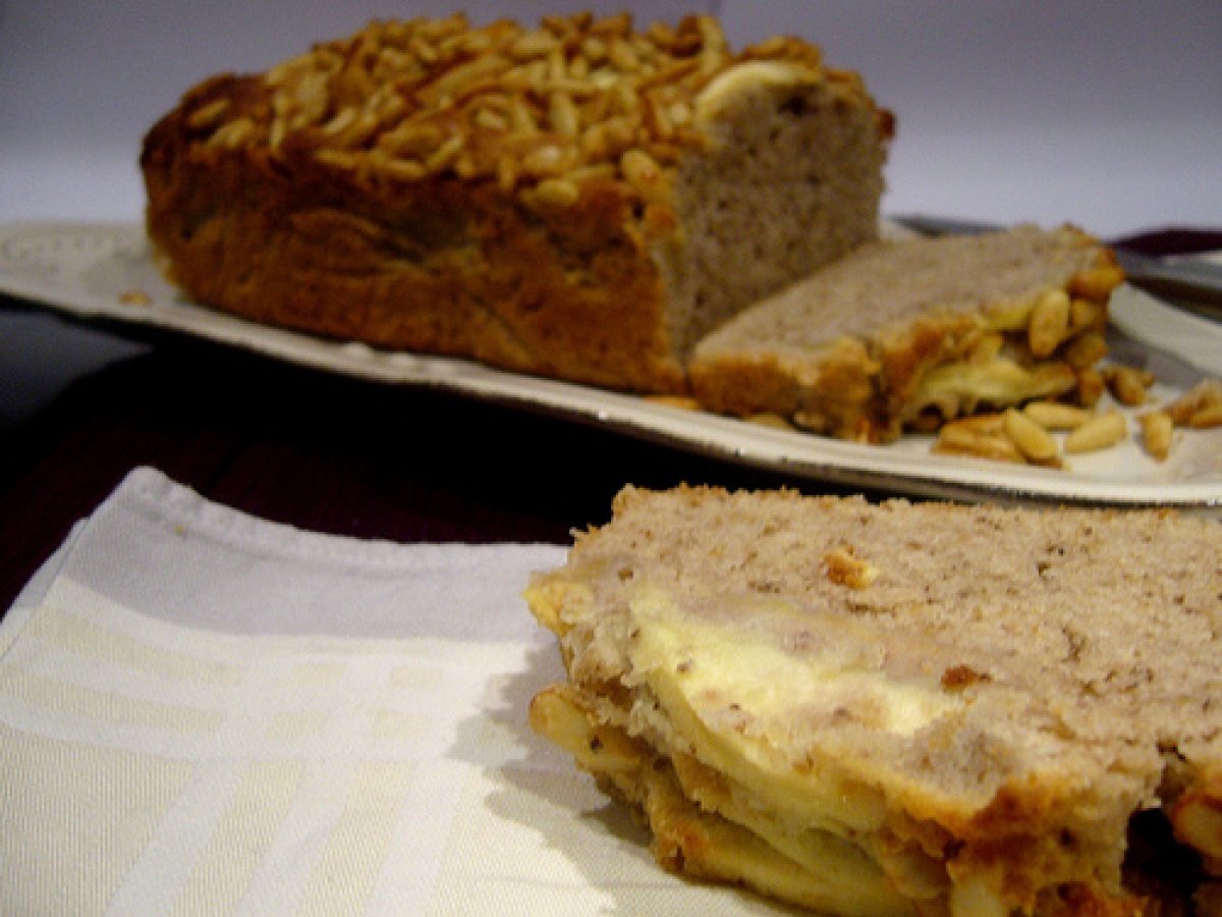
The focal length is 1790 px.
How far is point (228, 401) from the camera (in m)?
0.45
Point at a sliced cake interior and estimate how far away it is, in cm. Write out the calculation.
Position in the image: (917, 332)
Edges: (692, 380), (1122, 277)
Size in the image = sqrt((1122 - 692)**2 + (380 - 277)**2) = 442 px
Actual size ~ 10.2 cm
Distance = focal length * actual size / size in the image = 1790 * 10.2 / 442 = 41.3 cm
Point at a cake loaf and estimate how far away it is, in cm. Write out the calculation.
Position in the image: (519, 185)
Edges: (147, 210), (880, 173)
Size in the image = sqrt((880 - 147)**2 + (210 - 173)**2) = 734 px
Actual size ~ 18.5 cm
Distance = focal length * actual size / size in the image = 1790 * 18.5 / 734 = 45.1 cm
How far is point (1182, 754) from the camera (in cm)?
25.8
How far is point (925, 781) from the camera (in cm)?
25.6
